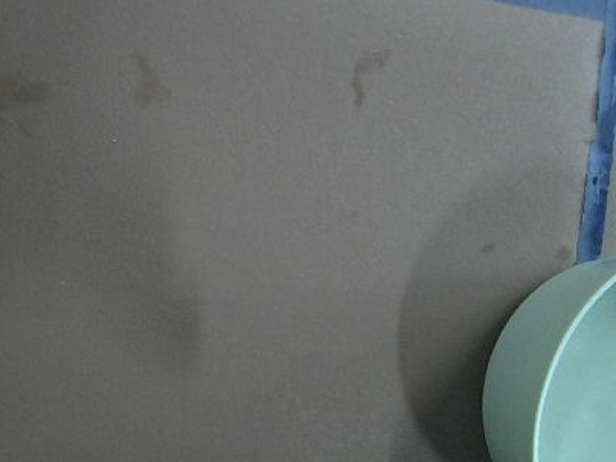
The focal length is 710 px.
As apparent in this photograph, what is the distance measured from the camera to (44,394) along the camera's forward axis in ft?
0.672

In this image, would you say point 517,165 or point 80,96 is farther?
point 517,165

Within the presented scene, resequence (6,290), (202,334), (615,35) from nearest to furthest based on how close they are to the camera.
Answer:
(6,290) → (202,334) → (615,35)

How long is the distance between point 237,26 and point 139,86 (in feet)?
0.117

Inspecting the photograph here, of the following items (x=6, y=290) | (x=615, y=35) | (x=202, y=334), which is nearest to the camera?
(x=6, y=290)

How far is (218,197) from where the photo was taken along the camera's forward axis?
220 mm

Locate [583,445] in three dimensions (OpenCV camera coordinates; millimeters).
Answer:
(98, 77, 262)

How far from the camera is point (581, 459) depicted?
0.262m

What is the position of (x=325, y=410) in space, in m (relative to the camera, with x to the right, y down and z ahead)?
(0.006, 0.060, 0.236)

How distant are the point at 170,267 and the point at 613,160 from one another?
165 mm

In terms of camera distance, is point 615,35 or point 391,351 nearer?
point 391,351

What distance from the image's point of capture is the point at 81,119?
8.05 inches

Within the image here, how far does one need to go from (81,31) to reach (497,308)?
6.53 inches

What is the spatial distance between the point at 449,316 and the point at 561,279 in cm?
3.8

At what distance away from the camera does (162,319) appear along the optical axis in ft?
0.708

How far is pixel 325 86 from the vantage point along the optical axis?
23.0cm

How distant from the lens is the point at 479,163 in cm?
25.0

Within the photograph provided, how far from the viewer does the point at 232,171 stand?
0.724ft

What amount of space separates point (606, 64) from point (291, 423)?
0.550 ft

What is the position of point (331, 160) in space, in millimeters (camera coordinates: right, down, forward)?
(7, -23, 232)

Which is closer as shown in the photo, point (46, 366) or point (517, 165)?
point (46, 366)

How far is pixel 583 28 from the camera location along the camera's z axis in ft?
0.856

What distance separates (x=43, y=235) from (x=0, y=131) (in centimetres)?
3.2
